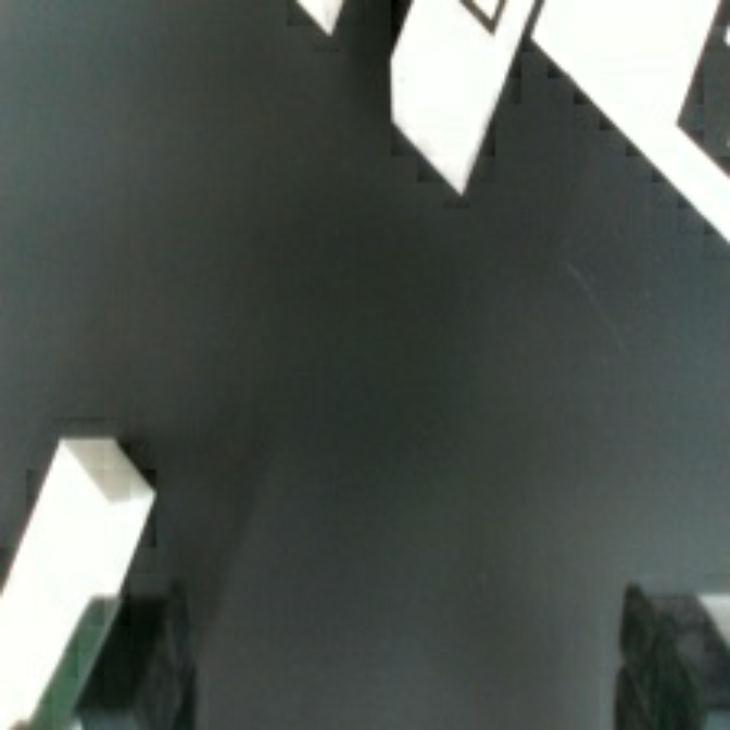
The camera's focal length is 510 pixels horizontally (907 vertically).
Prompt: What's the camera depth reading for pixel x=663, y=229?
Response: About 18.2 cm.

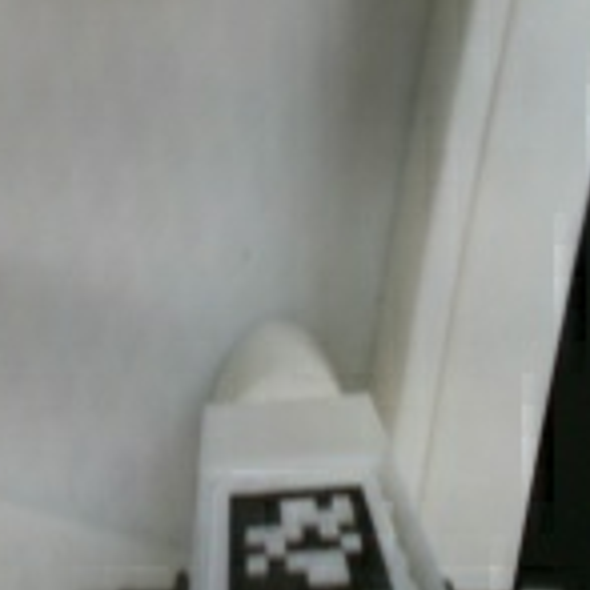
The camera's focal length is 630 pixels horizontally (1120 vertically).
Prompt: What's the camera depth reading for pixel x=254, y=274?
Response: About 14.7 cm.

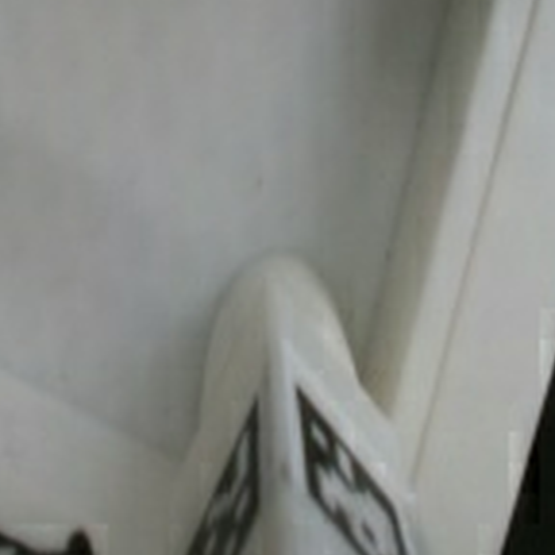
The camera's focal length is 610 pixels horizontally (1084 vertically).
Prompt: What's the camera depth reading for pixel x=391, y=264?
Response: About 13.9 cm.

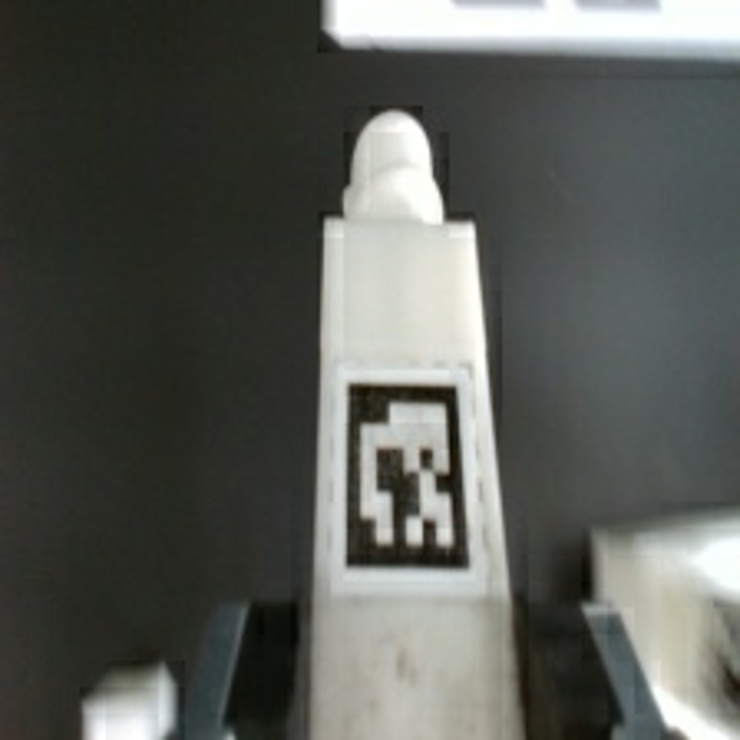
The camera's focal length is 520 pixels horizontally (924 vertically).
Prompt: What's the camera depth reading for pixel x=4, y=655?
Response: About 22.0 cm.

